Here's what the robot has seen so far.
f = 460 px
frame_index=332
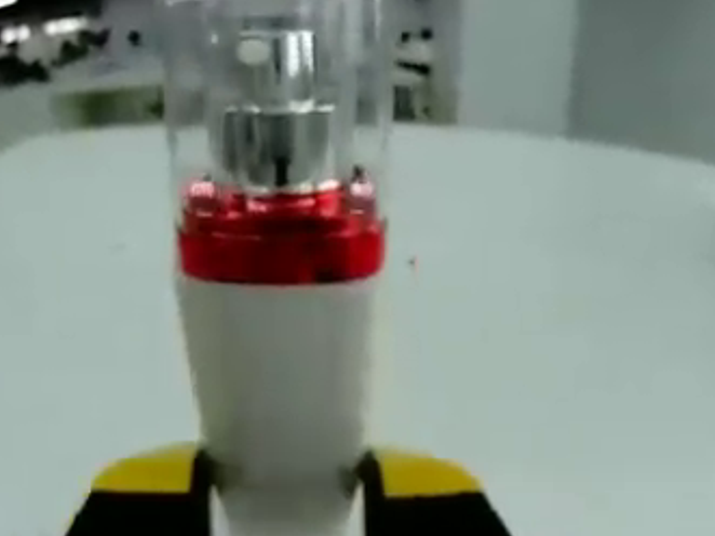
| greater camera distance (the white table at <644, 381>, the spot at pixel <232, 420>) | the white table at <644, 381> |
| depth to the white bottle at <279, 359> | 0.076 meters |
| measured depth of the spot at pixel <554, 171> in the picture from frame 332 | 0.626 meters |
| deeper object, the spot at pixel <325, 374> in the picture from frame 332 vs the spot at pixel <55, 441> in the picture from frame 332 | the spot at pixel <55, 441> in the picture from frame 332 |
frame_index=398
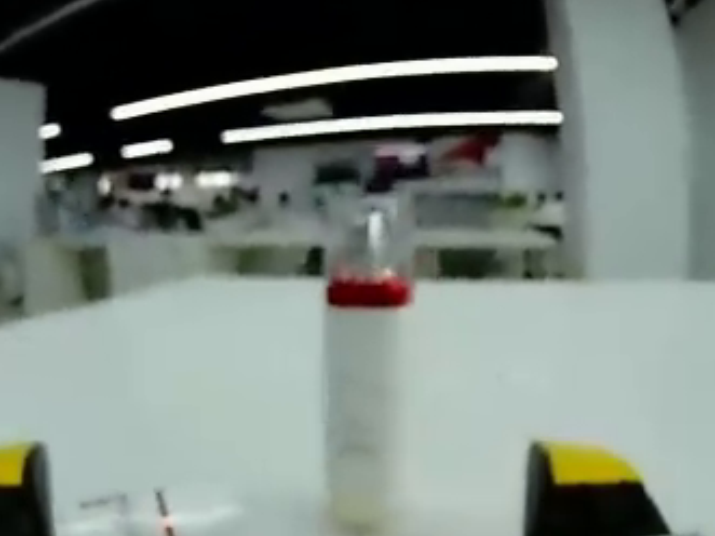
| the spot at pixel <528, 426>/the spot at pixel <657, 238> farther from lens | the spot at pixel <657, 238> |
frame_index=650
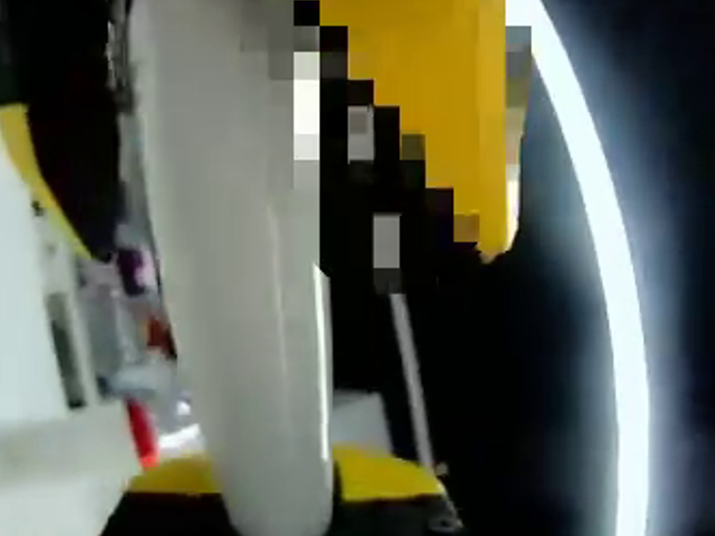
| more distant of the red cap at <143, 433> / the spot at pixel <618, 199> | the spot at pixel <618, 199> |
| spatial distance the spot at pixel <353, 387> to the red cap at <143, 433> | 3.516 meters |
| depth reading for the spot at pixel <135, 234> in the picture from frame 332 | 0.368 meters |
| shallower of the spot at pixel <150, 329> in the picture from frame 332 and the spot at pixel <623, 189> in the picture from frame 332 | the spot at pixel <150, 329> in the picture from frame 332 |
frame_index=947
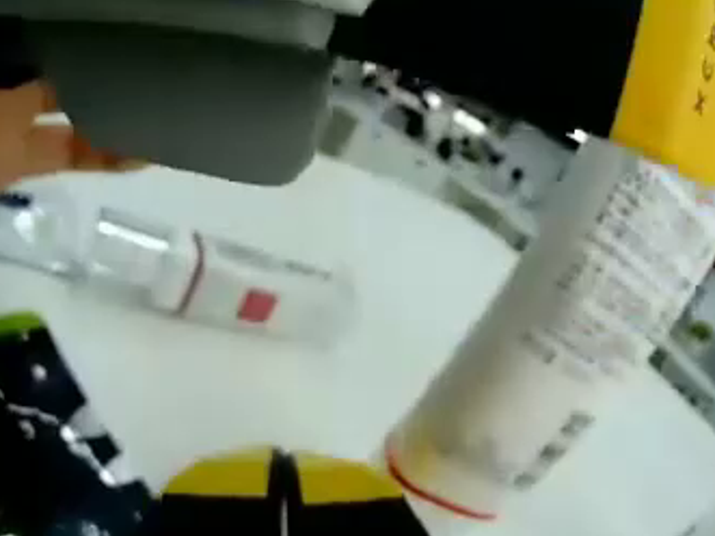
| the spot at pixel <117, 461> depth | 0.101 meters |
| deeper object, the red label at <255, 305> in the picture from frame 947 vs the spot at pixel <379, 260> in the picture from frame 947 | the spot at pixel <379, 260> in the picture from frame 947 |
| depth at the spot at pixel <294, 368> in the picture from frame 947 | 0.192 meters |
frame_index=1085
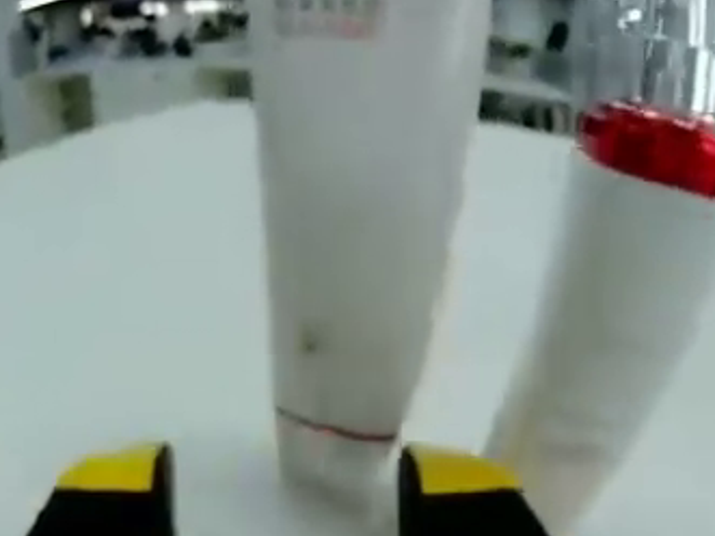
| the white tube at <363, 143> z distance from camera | 0.091 meters |
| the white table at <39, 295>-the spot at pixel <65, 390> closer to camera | the spot at pixel <65, 390> |
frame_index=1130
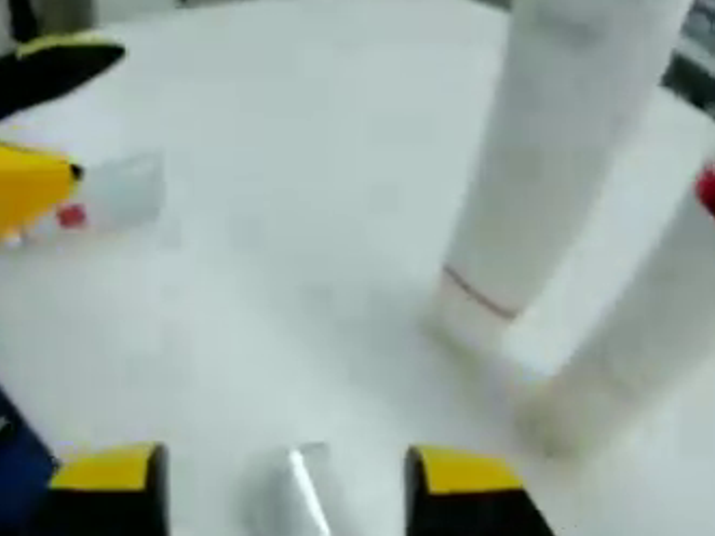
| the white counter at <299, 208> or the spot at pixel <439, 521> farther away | the white counter at <299, 208> |
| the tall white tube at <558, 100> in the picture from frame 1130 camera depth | 0.124 meters |
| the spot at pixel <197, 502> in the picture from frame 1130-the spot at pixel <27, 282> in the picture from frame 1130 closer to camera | the spot at pixel <197, 502> in the picture from frame 1130 |
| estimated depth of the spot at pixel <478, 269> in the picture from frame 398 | 3.367 meters |
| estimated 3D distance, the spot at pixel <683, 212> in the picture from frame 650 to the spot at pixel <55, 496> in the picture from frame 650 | 2.300 meters |
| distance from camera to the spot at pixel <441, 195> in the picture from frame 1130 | 0.295 meters |
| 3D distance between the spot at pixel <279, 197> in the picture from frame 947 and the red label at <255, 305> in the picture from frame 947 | 0.224 meters |
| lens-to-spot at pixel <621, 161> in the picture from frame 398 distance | 2.312 meters |
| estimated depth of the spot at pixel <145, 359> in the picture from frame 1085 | 0.198 meters |
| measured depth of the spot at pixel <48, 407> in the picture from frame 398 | 0.325 meters |
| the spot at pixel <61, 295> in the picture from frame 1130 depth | 0.189 meters |
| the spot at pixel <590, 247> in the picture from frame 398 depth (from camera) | 2.438 meters |
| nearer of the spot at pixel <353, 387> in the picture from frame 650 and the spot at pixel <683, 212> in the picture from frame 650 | the spot at pixel <683, 212> in the picture from frame 650 |
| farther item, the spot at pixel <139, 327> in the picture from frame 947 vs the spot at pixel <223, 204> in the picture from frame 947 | the spot at pixel <223, 204> in the picture from frame 947 |
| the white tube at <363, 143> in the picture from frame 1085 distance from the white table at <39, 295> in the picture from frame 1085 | 0.245 meters |
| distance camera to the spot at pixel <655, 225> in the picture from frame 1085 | 0.071 meters |
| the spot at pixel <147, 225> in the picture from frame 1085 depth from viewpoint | 0.332 meters |
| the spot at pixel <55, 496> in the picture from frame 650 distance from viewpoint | 0.446 meters |
